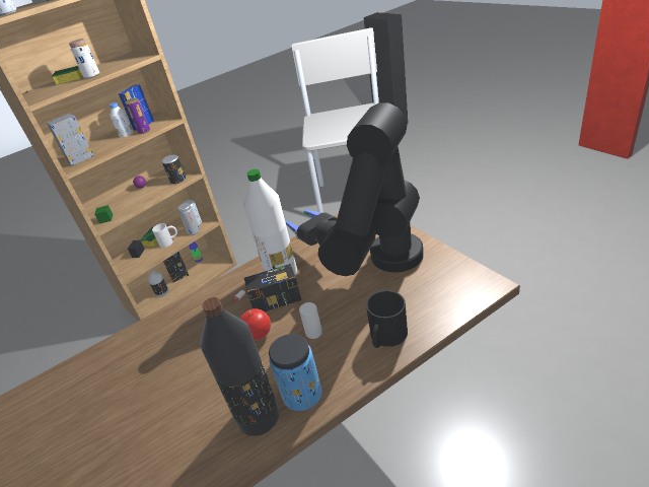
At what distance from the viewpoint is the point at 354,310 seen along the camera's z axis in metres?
1.127

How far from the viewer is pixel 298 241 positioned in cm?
138.2

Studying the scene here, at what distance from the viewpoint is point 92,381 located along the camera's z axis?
1073 millimetres

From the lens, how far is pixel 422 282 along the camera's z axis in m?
1.168

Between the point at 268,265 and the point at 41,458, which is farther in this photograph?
the point at 268,265

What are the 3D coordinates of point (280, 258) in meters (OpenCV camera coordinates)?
(-0.112, 0.037, 1.200)

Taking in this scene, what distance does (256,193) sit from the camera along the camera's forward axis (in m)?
1.102

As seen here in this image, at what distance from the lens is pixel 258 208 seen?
3.635ft

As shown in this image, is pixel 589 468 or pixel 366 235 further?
pixel 589 468

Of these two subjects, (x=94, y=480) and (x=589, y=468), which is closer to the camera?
(x=94, y=480)

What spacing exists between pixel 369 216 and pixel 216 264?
5.033 ft

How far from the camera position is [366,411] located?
1661 mm

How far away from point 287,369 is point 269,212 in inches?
15.89

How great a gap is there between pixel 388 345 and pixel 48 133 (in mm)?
1597

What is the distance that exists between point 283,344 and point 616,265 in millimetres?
1715

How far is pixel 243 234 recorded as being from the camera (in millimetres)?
2656

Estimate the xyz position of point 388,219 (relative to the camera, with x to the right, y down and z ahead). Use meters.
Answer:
(0.150, -0.056, 1.125)
